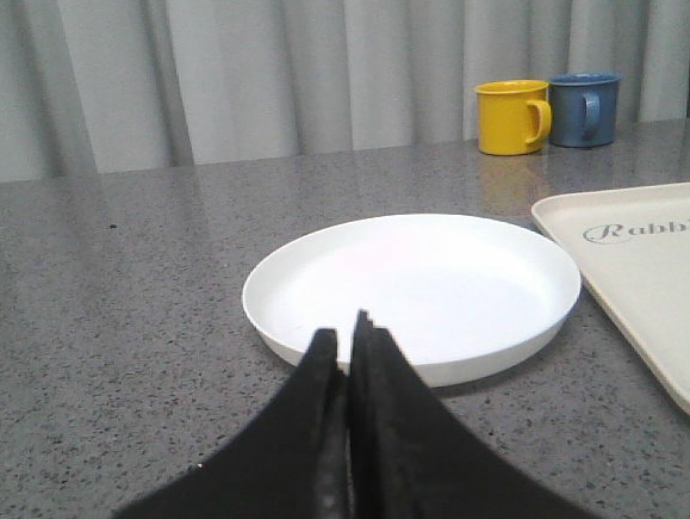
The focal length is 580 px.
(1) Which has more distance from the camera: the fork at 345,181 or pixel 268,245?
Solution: fork not visible
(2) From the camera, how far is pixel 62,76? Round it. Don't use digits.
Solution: twenty-seven inches
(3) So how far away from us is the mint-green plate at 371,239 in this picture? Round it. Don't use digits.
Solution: mint-green plate not found
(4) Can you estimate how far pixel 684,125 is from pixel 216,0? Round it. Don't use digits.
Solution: twenty-one inches
